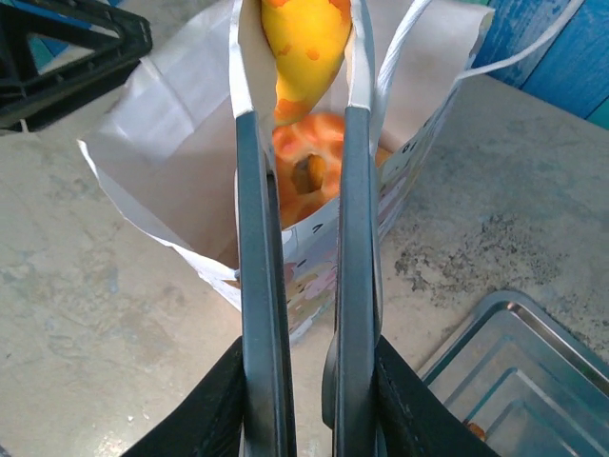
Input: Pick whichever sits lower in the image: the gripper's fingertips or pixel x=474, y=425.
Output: Pixel x=474, y=425
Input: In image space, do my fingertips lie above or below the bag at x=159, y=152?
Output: Below
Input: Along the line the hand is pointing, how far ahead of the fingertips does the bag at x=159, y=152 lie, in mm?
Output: ~150 millimetres
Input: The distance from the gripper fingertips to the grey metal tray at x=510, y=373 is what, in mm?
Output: ~374 millimetres
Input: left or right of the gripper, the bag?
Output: Left
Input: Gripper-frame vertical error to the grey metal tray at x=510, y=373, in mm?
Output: Down 238 millimetres
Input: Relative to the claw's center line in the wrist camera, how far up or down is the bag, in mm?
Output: Up 8 millimetres
